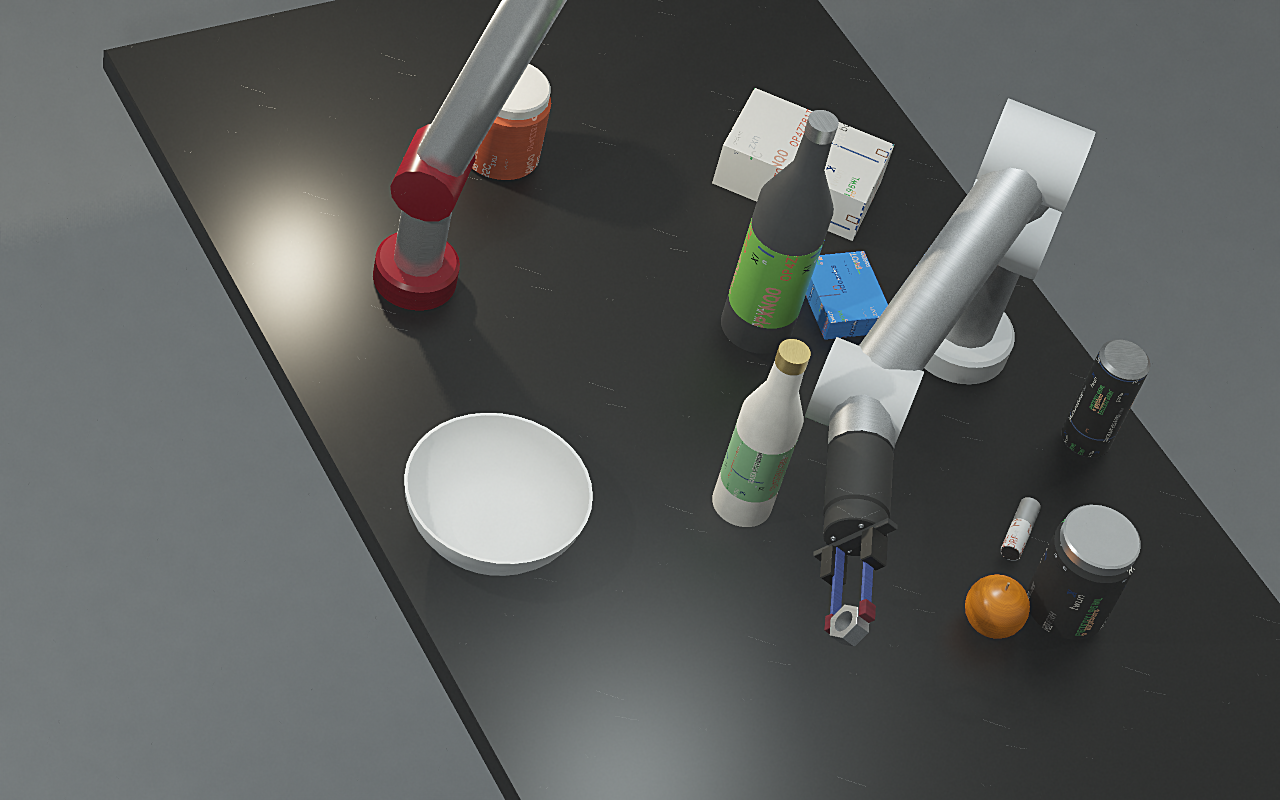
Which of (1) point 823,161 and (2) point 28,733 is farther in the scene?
(2) point 28,733

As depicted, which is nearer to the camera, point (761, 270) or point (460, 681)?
point (460, 681)

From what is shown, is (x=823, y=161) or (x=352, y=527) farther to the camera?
(x=352, y=527)

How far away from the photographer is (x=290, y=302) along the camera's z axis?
2.68m

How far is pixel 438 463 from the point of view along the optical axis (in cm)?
254.7

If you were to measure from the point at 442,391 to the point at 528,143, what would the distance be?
0.32 metres

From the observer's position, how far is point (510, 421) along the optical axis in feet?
8.38

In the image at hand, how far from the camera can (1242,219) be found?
4.24 meters

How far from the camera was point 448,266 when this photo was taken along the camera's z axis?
270.7 centimetres

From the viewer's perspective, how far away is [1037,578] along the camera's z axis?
2574mm

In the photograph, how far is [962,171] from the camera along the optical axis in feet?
13.75

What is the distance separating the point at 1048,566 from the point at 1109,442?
0.24 metres

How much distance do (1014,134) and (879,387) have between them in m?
0.28

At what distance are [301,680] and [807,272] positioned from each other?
1033 mm

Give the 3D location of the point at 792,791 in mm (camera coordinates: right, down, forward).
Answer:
(139, 356, 2421)

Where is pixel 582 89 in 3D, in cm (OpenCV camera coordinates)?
(-6.4, -34.5, 296.1)

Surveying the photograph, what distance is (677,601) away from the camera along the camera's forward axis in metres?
2.53
